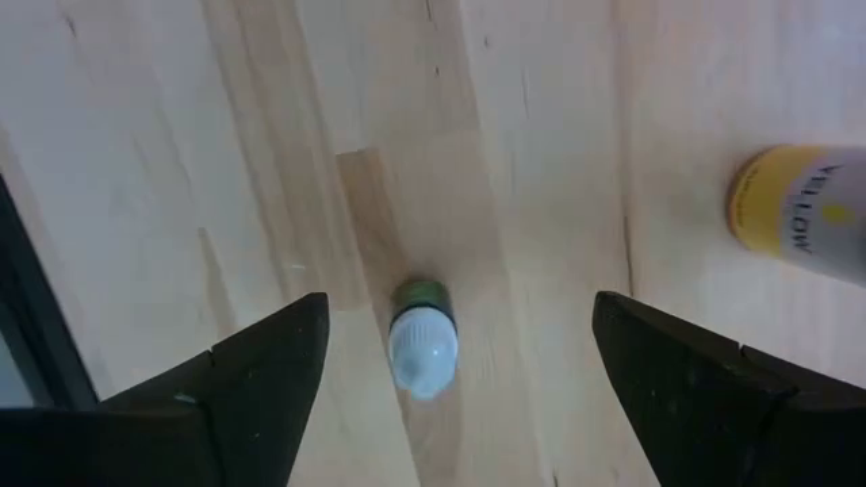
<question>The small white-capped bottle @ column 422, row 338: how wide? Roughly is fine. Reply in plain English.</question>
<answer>About 2 cm, judging by the image.</answer>
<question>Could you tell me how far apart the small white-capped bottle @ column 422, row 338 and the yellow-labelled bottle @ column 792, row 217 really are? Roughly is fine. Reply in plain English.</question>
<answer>Around 10 cm.</answer>
